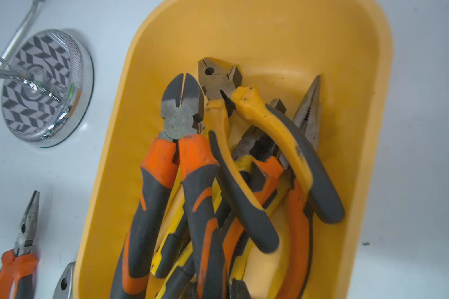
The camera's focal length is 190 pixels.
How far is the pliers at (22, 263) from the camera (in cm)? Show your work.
Real size ≈ 4.6 cm
Edge pixels: (1, 257), (35, 267)
Size in the image = sqrt((35 - 1)^2 + (267 - 257)^2) = 35 px
Depth = focal length * real size / size in the image = 190 * 4.6 / 35 = 25.0 cm
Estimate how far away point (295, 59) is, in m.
0.156
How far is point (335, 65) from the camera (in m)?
0.133
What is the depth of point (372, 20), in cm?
9.9
